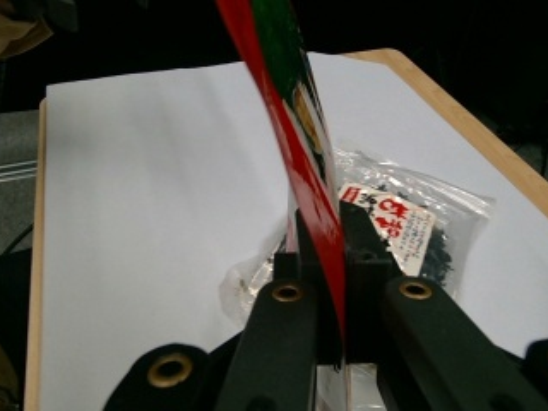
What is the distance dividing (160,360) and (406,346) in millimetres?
39

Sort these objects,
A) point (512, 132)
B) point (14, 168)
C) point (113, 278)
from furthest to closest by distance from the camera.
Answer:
point (512, 132) > point (14, 168) > point (113, 278)

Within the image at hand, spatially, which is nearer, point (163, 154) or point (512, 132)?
point (163, 154)

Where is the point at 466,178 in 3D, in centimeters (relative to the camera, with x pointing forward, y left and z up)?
(43.4, -23.2, 3.2)

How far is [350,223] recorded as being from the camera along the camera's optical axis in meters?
0.095

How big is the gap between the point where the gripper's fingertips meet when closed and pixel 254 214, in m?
0.278

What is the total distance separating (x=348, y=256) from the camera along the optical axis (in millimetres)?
80

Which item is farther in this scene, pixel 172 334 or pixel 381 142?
pixel 381 142

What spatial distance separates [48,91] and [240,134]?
273mm

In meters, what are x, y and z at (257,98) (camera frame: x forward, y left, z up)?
(0.528, 0.022, 0.151)

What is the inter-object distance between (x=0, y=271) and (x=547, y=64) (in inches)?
65.72

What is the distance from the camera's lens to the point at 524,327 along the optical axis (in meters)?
0.313

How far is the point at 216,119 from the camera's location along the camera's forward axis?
49.2 centimetres

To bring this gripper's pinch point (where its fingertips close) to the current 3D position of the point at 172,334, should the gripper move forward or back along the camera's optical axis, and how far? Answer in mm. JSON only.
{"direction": "forward", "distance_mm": 192}

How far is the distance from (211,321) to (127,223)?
13.7 centimetres

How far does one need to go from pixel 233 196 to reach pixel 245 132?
10.9 centimetres

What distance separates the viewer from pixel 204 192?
0.406 metres

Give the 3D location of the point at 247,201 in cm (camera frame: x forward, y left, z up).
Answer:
(40.0, 2.8, 0.5)

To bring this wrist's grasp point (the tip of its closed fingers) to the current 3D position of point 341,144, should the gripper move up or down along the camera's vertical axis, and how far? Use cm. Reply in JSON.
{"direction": "up", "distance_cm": 8.4}

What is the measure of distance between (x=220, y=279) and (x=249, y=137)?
20.2cm

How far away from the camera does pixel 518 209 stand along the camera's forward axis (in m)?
0.404

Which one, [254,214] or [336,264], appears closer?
[336,264]

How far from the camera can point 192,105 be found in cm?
51.1

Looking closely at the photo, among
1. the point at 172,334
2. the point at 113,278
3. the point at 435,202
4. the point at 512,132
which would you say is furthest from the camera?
the point at 512,132

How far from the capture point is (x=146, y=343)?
299mm

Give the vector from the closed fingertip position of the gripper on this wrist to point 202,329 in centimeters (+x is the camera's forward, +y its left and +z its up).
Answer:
(19.6, 7.3, -9.5)

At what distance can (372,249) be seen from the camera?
0.267ft
